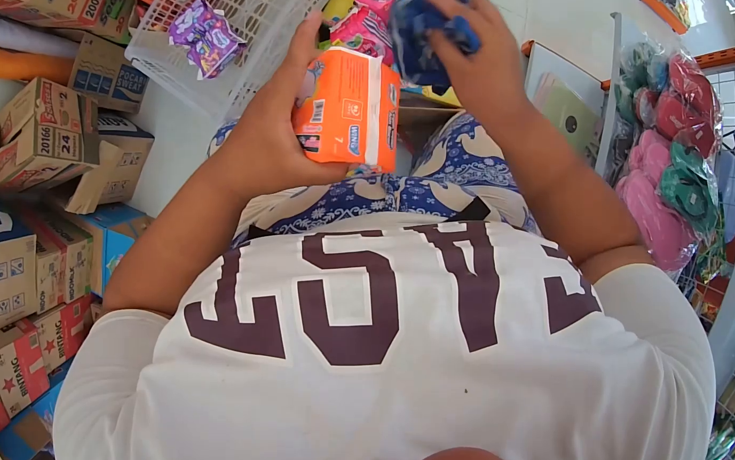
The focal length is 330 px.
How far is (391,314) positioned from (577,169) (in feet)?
0.753

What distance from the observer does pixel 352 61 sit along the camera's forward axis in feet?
0.756

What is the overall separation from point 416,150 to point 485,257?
791mm

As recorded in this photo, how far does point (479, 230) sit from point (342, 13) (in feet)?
2.254

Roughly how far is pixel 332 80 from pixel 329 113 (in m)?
0.026

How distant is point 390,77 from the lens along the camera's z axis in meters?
0.261

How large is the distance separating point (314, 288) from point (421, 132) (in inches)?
32.78

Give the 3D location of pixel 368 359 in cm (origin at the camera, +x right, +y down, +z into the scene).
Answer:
(0.1, 6.7, 16.2)

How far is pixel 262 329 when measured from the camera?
160 millimetres

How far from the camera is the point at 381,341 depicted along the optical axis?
0.549ft

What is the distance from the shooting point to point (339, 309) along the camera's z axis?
0.561 feet

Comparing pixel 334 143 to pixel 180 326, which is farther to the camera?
pixel 334 143

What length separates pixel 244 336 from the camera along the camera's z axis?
0.158 meters

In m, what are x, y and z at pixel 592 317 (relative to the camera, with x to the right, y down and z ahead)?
(0.133, 0.055, 0.155)

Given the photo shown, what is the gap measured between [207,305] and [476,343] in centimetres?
14.8

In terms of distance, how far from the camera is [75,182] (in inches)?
26.49

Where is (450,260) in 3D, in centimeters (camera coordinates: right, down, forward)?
(5.0, 1.9, 19.4)

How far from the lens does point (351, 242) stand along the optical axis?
223mm

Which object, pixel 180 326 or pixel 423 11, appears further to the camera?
pixel 423 11

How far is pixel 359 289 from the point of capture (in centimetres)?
17.4
